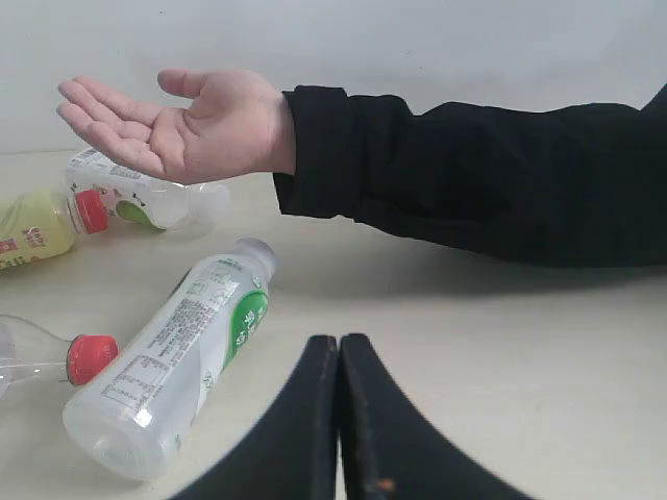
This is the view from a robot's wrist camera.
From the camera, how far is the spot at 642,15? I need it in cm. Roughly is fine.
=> about 57 centimeters
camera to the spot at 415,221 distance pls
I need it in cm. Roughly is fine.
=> about 34 centimeters
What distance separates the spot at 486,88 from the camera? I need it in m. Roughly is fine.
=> about 0.62 meters
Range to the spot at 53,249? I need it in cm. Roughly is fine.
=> about 44 centimeters
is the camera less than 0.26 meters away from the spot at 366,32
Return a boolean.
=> false
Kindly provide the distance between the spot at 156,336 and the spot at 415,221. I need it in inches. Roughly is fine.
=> about 7 inches
